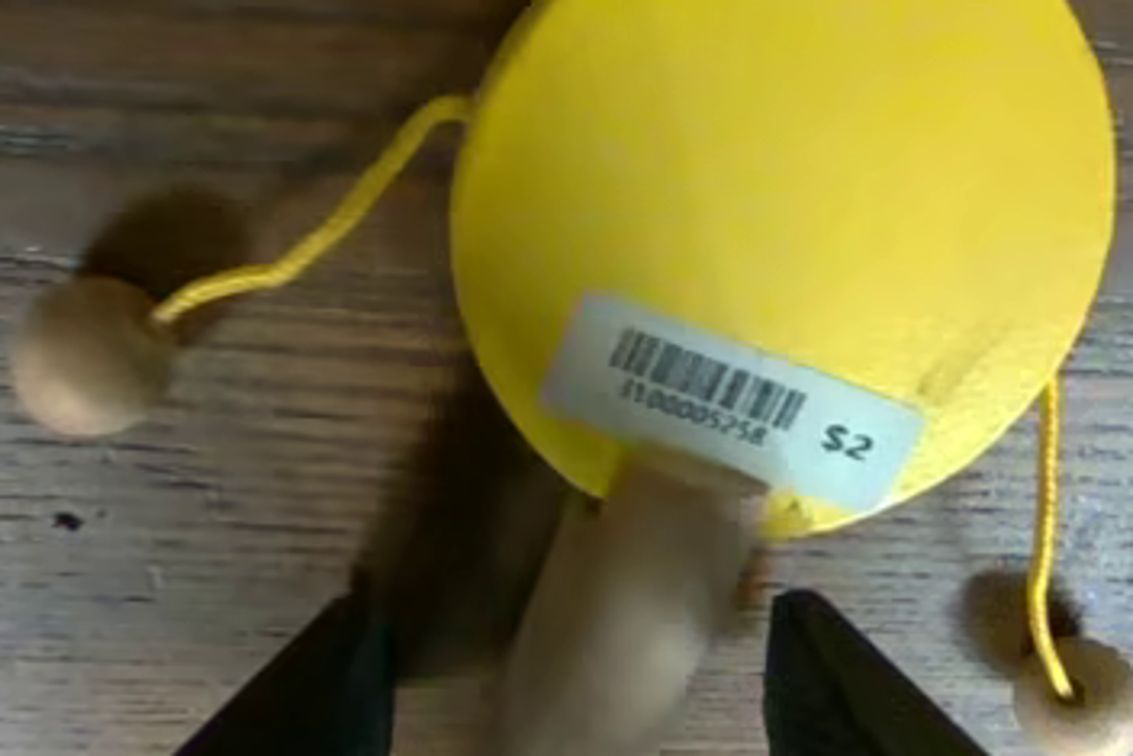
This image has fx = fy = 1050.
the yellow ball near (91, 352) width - 1.2 cm
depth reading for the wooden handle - 7.9 cm
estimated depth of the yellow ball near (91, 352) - 8.2 cm
